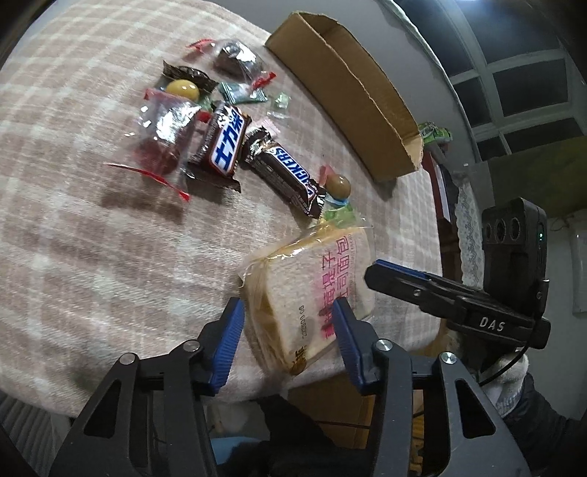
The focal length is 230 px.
Q: For this image, determine the depth of point (415, 276).
A: 0.132 metres
Q: What depth would a depth sensor at the camera report for point (343, 64)?
A: 0.184 metres
Q: I need to know which of point (396, 170) and point (152, 244) is farther from the camera.
A: point (396, 170)
Q: Checking: how far is point (152, 244) from point (415, 276)?
A: 0.168 metres
Q: Which of point (231, 355) and point (449, 182) is at the greater distance from the camera?
A: point (449, 182)
Q: What is the direct line distance between point (454, 312) and point (231, 355)?
A: 0.121 metres
Q: depth of point (454, 312)
A: 0.100 metres
